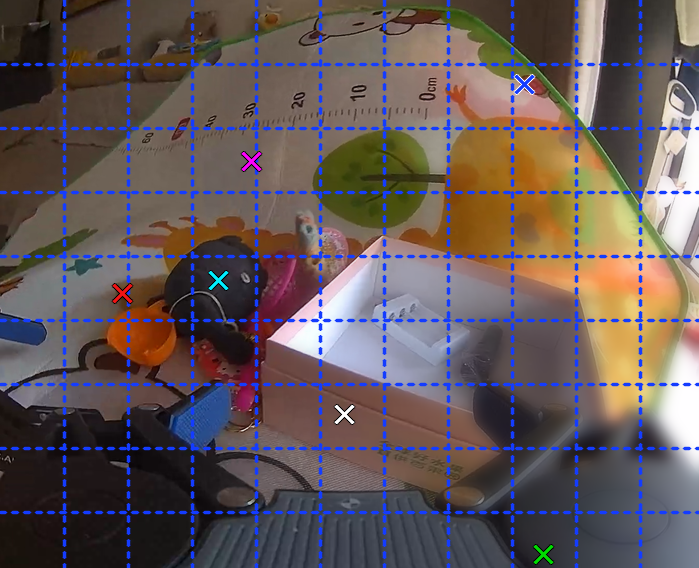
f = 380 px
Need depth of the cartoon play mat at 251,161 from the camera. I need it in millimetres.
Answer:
572 mm
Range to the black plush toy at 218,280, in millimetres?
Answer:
262 mm
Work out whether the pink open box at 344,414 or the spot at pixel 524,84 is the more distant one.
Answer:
The spot at pixel 524,84
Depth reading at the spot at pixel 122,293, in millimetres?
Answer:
298 mm
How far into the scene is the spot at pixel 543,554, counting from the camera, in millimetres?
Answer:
39 mm
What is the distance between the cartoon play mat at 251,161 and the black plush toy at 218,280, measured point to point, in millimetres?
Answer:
369 mm
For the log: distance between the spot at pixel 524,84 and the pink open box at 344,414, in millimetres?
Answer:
503 mm
